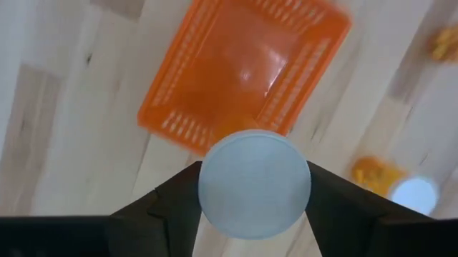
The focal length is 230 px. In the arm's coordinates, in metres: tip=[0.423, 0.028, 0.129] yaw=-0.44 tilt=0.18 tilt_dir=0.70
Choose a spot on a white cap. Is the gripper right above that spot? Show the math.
White cap: at (255, 184)
Going straight down, the gripper lands at: (251, 169)
Error right in the image: about -0.003 m
Error up in the image: about 0.001 m
Image right, in the arm's axes = (cos(yaw), sin(yaw)) = (cos(-0.44), sin(-0.44)) = (0.905, -0.426)
Image up, in the arm's axes = (-sin(yaw), cos(yaw)) = (0.426, 0.905)
Move = error right * image right + error up * image up = -0.003 * (0.905, -0.426) + 0.001 * (0.426, 0.905) = (-0.002, 0.002) m
Target = tip + move = (0.423, 0.028) + (-0.002, 0.002) = (0.421, 0.030) m
Length of the move = sqrt((-0.002)^2 + 0.002^2) = 0.003 m
Lined up (within 0.02 m)? 0.003 < 0.02, so yes
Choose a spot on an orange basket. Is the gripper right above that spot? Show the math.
Orange basket: at (253, 48)
Going straight down, the gripper lands at: (251, 169)
Error right in the image: about 0.023 m
Error up in the image: about 0.074 m
Image right, in the arm's axes = (cos(yaw), sin(yaw)) = (cos(-0.44), sin(-0.44)) = (0.905, -0.426)
Image up, in the arm's axes = (-sin(yaw), cos(yaw)) = (0.426, 0.905)
Move = error right * image right + error up * image up = 0.023 * (0.905, -0.426) + 0.074 * (0.426, 0.905) = (0.052, 0.057) m
Target = tip + move = (0.423, 0.028) + (0.052, 0.057) = (0.475, 0.085) m
Length of the move = sqrt(0.052^2 + 0.057^2) = 0.077 m
Lined up (within 0.02 m)? 0.077 >= 0.02, so no
